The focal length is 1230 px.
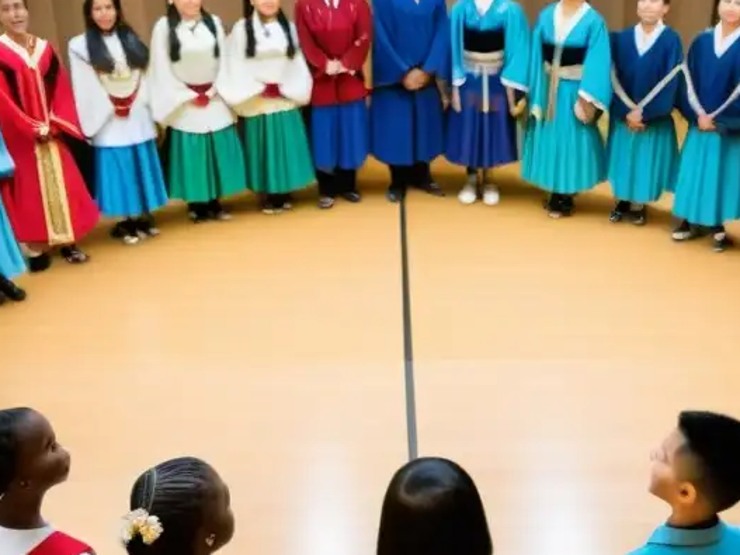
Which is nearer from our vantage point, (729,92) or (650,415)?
(650,415)

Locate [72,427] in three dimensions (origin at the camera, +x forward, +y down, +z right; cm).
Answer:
(386, 46, -92)

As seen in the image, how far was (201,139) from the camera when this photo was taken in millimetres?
5357

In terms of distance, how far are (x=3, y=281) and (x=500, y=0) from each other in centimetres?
238

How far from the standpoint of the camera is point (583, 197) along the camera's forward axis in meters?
5.80

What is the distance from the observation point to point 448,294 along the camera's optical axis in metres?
4.73

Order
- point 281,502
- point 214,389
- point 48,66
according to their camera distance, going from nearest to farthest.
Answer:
point 281,502 < point 214,389 < point 48,66

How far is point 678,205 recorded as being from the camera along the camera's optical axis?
16.7ft

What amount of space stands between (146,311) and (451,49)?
184 cm

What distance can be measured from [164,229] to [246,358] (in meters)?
1.41

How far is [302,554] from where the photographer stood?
3.21 meters

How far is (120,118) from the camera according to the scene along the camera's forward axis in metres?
5.13

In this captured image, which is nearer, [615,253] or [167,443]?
[167,443]

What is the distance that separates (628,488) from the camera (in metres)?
3.44

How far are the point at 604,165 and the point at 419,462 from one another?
11.9 feet

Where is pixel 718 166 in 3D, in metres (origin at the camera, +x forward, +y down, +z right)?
(4.93, -0.45, 1.42)

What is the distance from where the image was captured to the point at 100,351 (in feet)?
14.3

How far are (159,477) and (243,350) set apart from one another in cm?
224

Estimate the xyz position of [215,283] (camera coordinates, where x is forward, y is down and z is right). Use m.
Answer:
(4.91, 0.02, -0.61)

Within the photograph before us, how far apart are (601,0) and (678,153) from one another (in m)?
2.44

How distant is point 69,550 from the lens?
2.37 metres

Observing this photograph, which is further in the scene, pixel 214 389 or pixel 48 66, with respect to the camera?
pixel 48 66

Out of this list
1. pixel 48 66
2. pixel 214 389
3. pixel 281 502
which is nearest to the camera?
pixel 281 502
